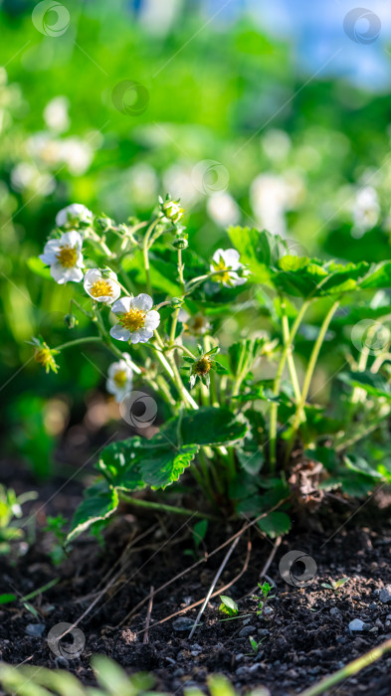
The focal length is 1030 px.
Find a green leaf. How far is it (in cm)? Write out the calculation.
Pixel: (317, 276)
Edges: (274, 276), (362, 276)
Size in the image = 362 - 274 = 88 px
True size: about 4.4 cm
Depth = focal length * true size / size in the image = 1030 * 4.4 / 88 = 51.5 cm
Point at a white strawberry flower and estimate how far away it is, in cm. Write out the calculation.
Pixel: (65, 258)
Edges: (65, 232), (65, 282)
Size in the image = 282 - 232 = 50 px
True size: about 2.4 cm
Depth = focal length * true size / size in the image = 1030 * 2.4 / 50 = 49.4 cm
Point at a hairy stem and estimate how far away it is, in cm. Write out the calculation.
Pixel: (279, 375)
Edges: (273, 470), (308, 299)
Size in the image = sqrt((308 - 273)^2 + (470 - 299)^2) = 175 px
True size: about 9.0 cm
Depth = focal length * true size / size in the image = 1030 * 9.0 / 175 = 53.0 cm
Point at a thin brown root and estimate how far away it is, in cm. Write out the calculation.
Pixel: (199, 562)
Edges: (113, 627), (289, 496)
Size in the image = sqrt((289 - 113)^2 + (627 - 496)^2) = 219 px
True size: about 10.9 cm
Depth = focal length * true size / size in the image = 1030 * 10.9 / 219 = 51.3 cm
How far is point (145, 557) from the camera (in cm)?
55.4
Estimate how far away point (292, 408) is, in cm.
53.1
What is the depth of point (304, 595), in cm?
48.6
